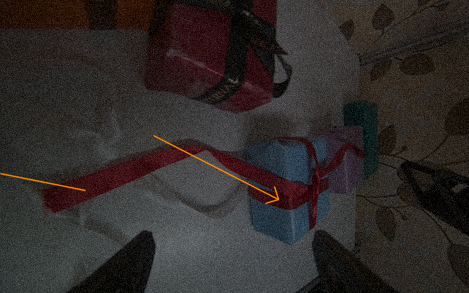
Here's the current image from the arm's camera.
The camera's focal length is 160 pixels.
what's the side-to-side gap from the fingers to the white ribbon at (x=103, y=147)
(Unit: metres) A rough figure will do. 0.13 m left
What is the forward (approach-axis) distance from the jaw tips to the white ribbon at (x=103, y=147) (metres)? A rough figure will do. ~0.08 m
